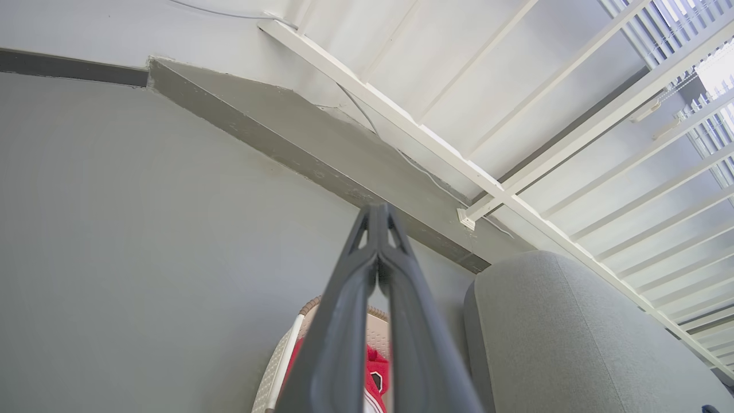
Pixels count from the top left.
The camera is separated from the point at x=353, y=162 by 81.1 centimeters.
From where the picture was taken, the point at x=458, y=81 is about 70.2 centimeters away.
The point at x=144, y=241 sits 44.1 centimeters from the camera.
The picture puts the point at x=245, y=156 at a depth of 67.8 centimeters.
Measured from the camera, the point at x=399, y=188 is 87.5 centimeters away.
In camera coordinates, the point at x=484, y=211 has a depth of 96.0 centimeters.
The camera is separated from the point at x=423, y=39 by 86.2 centimeters.
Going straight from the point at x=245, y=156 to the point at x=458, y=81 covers 56.3 centimeters.
